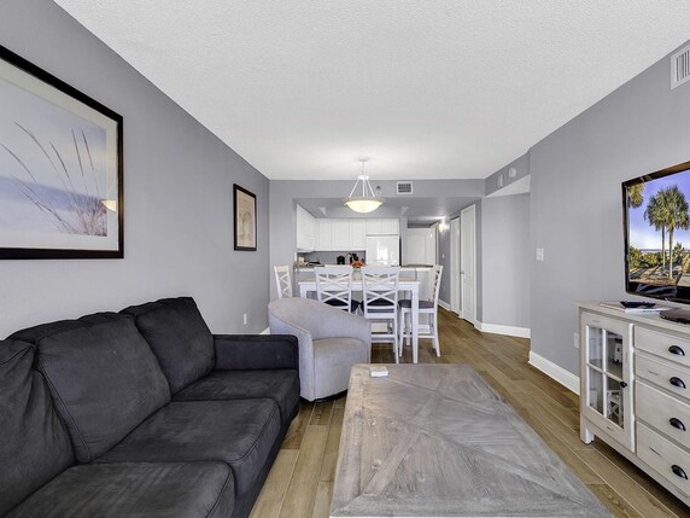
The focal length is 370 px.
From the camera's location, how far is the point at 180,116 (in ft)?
9.91

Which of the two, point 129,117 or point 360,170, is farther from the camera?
point 360,170

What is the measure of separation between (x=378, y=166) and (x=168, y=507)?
433 cm

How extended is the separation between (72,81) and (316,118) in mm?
1780

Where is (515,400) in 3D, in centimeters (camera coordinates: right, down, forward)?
(143, 118, 302)

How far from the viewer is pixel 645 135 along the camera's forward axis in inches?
91.6

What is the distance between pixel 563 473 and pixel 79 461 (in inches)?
66.5

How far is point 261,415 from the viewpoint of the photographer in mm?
1760

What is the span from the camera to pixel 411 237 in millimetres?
9900

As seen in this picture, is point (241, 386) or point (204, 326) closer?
point (241, 386)

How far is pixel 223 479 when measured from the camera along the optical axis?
1.28 meters

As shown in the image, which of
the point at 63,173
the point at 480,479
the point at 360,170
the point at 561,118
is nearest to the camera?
the point at 480,479

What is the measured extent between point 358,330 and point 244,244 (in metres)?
1.92

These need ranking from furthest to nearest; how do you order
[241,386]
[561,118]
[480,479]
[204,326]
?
[561,118] → [204,326] → [241,386] → [480,479]

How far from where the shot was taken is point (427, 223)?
958 cm

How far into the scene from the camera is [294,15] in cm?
187

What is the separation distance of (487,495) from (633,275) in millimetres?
1827

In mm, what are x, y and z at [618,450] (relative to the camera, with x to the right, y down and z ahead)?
(1548, 1085, 2026)

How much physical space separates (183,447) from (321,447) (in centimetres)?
109

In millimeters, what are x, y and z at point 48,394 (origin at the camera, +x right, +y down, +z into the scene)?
(-1047, 478, 1343)

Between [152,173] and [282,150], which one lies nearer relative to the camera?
[152,173]

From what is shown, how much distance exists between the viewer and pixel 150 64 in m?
2.37

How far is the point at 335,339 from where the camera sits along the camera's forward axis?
332 cm
